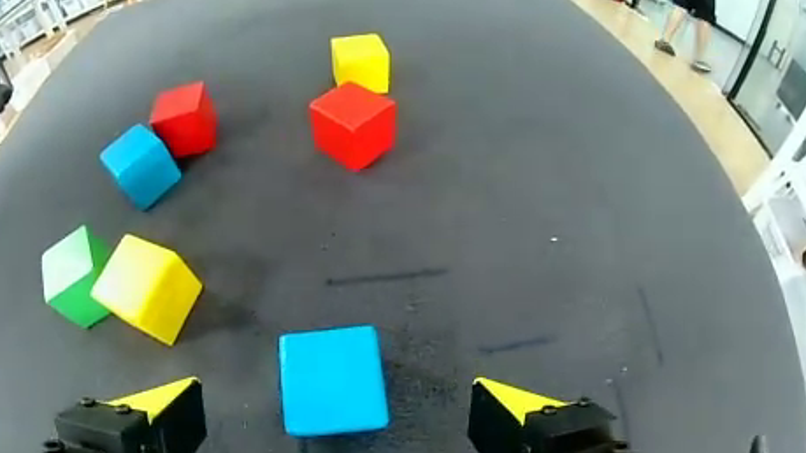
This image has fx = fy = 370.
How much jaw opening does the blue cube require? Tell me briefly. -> Best guess: 1.2 inches.
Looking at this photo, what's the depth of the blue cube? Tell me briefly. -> 4.1 inches.
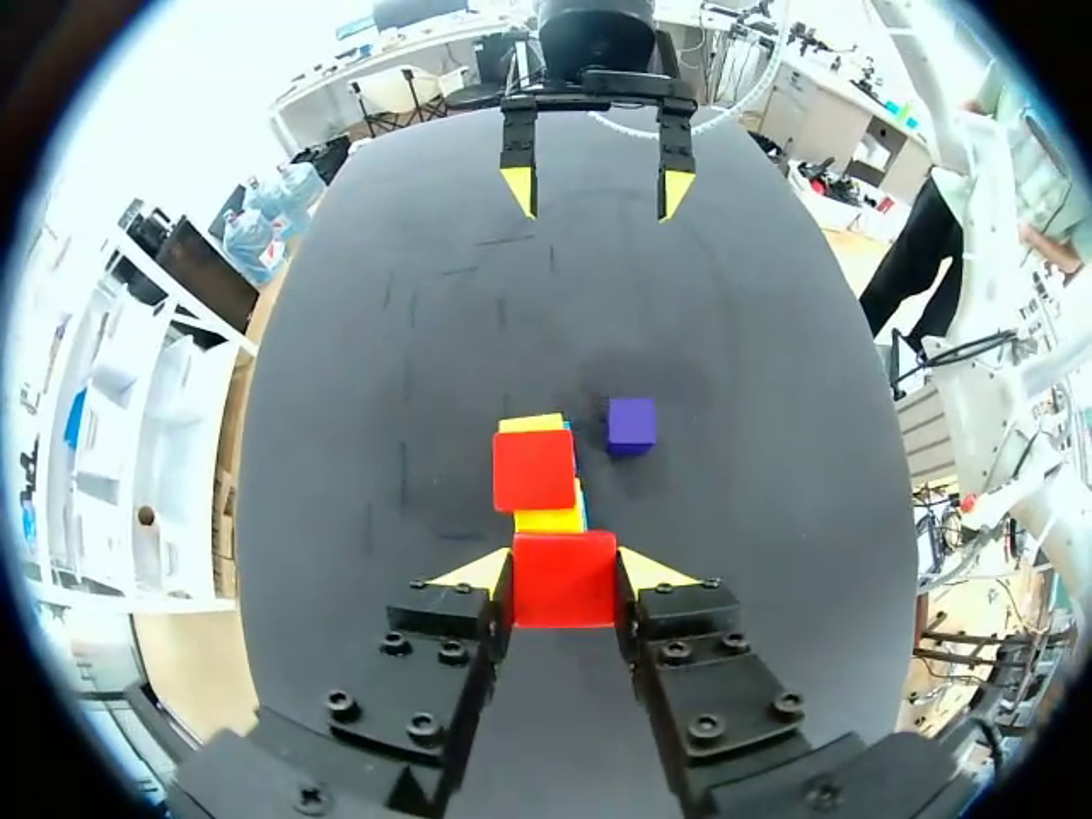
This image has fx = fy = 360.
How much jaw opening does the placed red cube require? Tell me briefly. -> Best guess: 1.2 inches.
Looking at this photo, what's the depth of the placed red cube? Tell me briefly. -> 5.2 inches.
